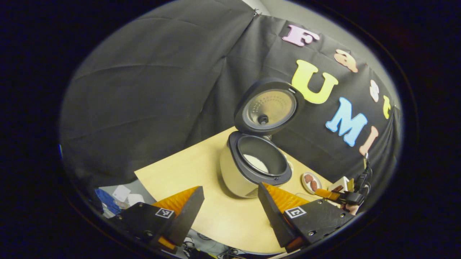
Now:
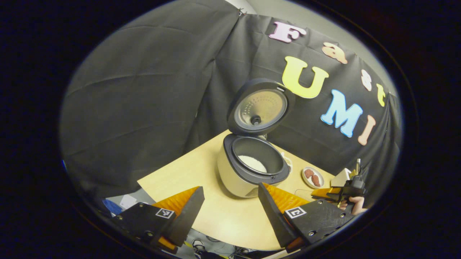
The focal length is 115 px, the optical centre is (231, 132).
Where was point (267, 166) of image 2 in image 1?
[269, 167]
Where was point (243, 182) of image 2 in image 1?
[245, 181]
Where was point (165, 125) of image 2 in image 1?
[169, 117]
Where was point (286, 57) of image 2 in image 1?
[298, 61]
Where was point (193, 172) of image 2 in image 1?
[194, 167]
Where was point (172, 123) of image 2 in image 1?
[176, 117]
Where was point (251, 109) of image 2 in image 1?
[260, 108]
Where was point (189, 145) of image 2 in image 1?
[191, 139]
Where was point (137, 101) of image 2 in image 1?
[143, 91]
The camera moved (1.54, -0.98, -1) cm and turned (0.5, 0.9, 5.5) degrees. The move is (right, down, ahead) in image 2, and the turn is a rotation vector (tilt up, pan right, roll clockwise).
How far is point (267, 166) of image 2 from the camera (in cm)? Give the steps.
Same point in image 1: (269, 167)
Lens distortion: too large to triangulate
Depth ≈ 47.1 cm
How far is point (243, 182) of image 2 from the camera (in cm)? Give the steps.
Same point in image 1: (245, 181)
Lens distortion: too large to triangulate
Depth ≈ 30.0 cm
